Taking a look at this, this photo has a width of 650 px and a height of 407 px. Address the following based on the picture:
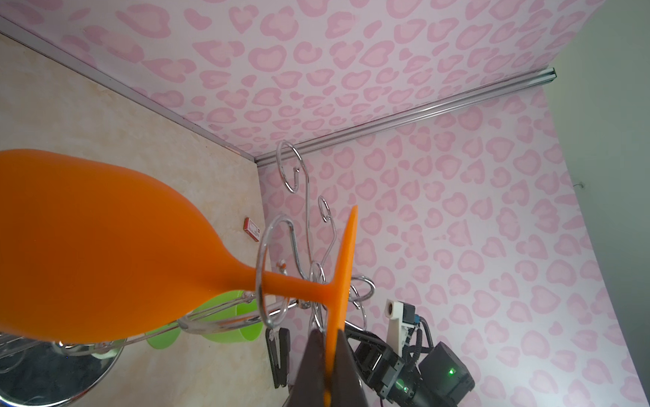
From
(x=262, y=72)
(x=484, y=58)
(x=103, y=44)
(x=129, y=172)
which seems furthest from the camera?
(x=484, y=58)

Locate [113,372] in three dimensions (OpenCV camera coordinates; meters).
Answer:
(-0.284, 0.213, 0.337)

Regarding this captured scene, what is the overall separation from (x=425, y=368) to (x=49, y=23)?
2.456ft

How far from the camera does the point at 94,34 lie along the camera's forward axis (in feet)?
1.18

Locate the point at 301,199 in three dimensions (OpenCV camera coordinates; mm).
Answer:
(-85, -15, 896)

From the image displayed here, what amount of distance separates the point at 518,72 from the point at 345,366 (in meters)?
0.95

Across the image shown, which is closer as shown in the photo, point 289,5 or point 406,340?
point 289,5

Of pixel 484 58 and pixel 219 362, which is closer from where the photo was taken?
pixel 219 362

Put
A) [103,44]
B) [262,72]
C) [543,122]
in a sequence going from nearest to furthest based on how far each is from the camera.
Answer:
[103,44] < [262,72] < [543,122]

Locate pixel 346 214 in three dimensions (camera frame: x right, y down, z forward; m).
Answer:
(0.072, 0.034, 0.857)

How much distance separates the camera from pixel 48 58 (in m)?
0.34

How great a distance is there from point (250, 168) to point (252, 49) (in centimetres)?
41.3

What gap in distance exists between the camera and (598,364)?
66.7cm

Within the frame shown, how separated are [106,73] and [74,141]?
0.15 m

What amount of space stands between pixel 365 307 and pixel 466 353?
1.025 ft

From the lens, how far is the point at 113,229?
0.277 ft

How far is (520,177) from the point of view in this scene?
0.75m

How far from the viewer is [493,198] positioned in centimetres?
75.9

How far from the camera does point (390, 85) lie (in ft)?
2.16

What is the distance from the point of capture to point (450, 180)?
78.9 centimetres

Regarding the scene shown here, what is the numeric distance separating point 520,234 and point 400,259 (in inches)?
13.93

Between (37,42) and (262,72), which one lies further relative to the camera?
(262,72)

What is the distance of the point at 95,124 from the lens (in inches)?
14.92
